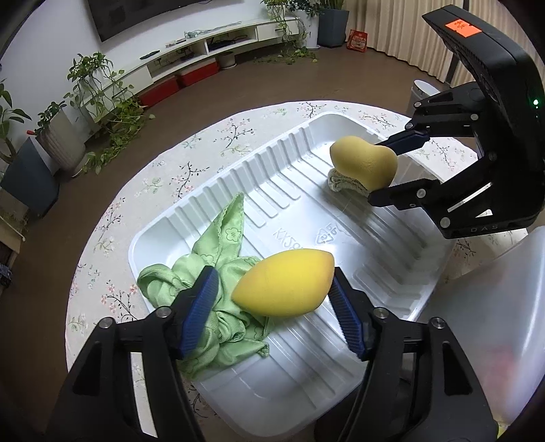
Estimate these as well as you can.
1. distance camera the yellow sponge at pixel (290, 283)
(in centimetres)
10.0
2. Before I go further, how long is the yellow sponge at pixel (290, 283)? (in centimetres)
5.0
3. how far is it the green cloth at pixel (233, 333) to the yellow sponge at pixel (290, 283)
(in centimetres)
5.0
